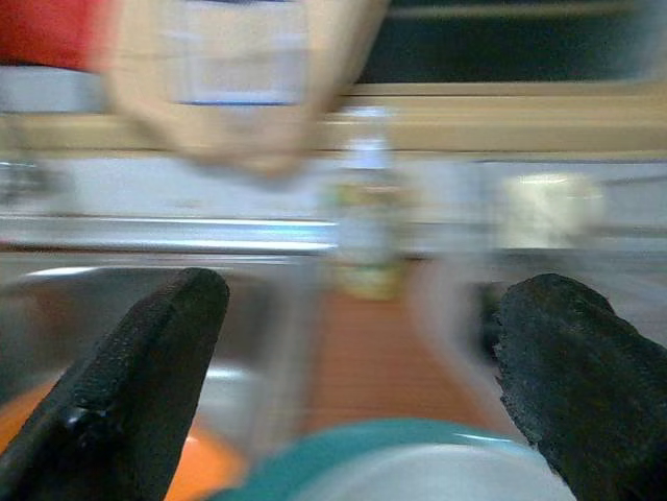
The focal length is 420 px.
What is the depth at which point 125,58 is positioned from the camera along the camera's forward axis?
0.460m

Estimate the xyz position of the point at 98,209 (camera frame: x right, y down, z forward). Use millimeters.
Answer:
(-303, -50, 543)

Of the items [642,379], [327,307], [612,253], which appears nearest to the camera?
[642,379]

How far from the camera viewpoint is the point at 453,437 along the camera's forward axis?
0.725 ft

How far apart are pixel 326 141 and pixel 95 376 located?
1.512 feet

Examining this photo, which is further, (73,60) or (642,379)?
(73,60)

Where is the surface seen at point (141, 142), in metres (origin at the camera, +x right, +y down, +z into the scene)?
(-0.224, -0.124, 0.491)

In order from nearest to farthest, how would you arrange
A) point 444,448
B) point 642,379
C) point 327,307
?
point 642,379 < point 444,448 < point 327,307

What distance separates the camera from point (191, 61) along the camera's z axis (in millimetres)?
452

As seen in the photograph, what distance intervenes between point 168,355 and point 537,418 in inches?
2.76

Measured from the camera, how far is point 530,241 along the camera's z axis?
379mm

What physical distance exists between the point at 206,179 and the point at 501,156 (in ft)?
1.176

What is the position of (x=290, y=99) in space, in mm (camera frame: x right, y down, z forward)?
(-47, -166, 470)

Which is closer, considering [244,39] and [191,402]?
[191,402]

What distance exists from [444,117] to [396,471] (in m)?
0.410

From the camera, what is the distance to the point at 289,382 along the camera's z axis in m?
0.327

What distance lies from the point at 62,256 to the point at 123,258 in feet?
0.276

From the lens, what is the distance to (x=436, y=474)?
0.189 metres

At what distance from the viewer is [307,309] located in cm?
41.5

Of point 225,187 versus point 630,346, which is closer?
point 630,346

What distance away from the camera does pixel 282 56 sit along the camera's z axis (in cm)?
45.1

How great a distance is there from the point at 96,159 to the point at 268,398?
388mm

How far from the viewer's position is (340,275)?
17.17 inches
